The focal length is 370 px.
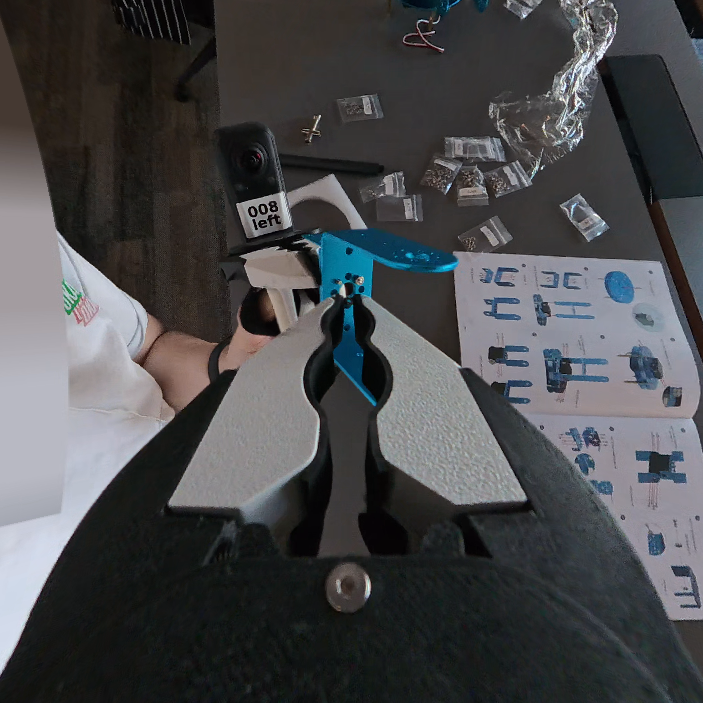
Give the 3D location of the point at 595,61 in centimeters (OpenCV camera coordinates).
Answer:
(37.3, -44.6, 53.6)

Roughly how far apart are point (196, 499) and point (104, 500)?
17mm

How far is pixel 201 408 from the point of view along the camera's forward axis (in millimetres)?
85

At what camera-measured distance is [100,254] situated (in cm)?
152.2

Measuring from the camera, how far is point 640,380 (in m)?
0.437

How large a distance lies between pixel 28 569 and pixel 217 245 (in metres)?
1.515

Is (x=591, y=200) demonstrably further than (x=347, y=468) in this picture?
Yes

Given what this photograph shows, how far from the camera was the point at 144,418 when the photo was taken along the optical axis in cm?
33.7

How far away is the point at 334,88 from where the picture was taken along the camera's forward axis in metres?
0.511

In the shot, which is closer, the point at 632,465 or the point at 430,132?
the point at 632,465

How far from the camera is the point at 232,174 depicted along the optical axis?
26.4 centimetres

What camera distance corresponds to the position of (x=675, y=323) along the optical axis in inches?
18.18

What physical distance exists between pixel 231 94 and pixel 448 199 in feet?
1.121

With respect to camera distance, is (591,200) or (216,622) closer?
(216,622)

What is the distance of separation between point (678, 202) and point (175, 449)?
699 millimetres

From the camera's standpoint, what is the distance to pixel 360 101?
1.671 feet

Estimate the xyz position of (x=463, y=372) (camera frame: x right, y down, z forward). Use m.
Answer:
(0.029, 0.005, 0.096)

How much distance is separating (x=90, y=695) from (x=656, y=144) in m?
0.763

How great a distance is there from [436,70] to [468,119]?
0.097 metres

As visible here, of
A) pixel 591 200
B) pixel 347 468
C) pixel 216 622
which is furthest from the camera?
pixel 591 200

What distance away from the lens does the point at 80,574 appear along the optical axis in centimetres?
5.7

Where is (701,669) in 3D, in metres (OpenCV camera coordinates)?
(0.362, 0.327, 0.397)

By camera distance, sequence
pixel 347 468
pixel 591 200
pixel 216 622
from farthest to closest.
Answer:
pixel 591 200, pixel 347 468, pixel 216 622
